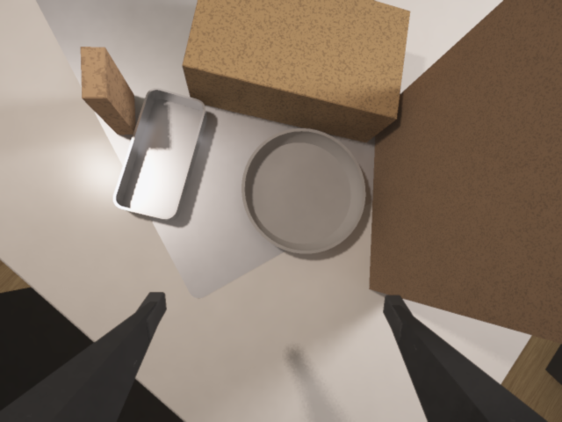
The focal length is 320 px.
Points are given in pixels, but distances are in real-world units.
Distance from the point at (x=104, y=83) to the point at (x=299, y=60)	15.8 cm
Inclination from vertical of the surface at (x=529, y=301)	0°
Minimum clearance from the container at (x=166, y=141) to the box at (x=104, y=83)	0.5 cm
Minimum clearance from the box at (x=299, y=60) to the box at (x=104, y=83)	5.4 cm
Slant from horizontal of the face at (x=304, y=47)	0°
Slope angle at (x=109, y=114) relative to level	90°
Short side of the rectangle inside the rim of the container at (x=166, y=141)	5.2 cm
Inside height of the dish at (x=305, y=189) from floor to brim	1.5 cm
